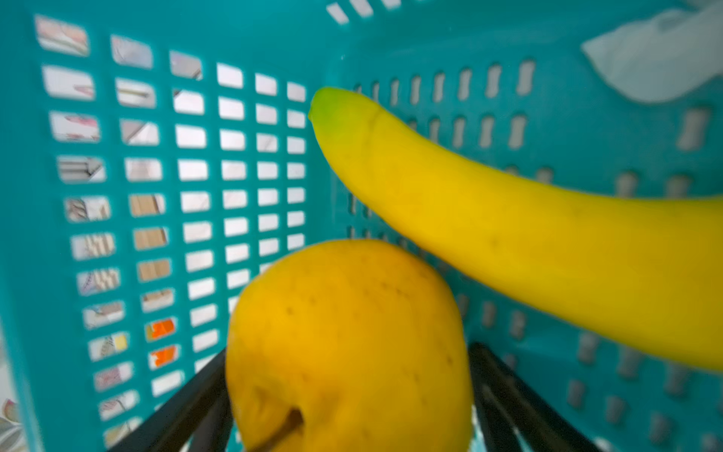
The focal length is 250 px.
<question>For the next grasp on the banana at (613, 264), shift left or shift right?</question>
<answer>right</answer>
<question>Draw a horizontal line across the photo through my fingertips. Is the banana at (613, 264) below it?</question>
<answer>no</answer>
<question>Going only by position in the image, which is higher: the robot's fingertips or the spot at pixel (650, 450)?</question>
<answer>the robot's fingertips</answer>
